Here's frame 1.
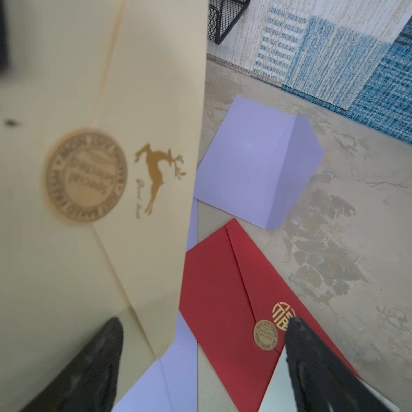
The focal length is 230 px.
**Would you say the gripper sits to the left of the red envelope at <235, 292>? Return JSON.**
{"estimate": true}

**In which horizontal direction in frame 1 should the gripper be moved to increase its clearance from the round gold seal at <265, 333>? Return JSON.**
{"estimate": "left"}

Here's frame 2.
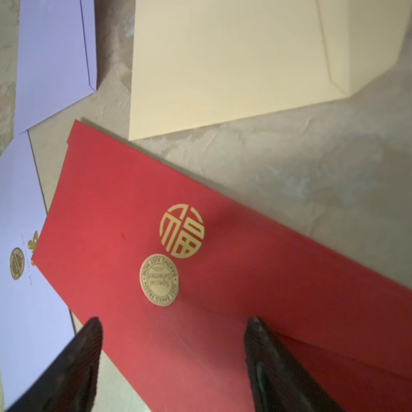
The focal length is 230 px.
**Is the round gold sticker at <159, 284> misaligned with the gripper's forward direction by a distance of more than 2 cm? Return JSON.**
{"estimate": false}

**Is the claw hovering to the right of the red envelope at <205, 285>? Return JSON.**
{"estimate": false}

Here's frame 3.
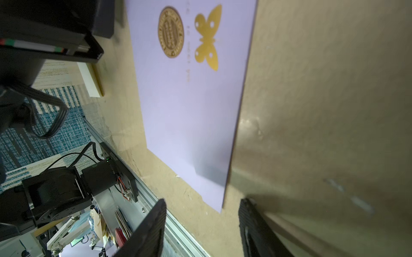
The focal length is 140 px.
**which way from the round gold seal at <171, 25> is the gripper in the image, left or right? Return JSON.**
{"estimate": "right"}

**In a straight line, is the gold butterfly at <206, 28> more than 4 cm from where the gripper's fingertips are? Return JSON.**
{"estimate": true}

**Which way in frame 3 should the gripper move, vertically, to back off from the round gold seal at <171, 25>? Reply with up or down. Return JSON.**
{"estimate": "down"}

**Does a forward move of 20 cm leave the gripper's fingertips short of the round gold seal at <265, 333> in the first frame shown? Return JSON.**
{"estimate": false}

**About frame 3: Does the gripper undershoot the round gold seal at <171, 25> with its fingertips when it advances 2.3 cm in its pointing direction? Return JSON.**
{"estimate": true}

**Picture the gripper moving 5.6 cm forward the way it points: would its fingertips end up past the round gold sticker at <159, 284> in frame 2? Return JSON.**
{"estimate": true}

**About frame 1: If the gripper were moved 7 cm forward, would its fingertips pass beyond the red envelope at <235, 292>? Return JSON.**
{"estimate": false}

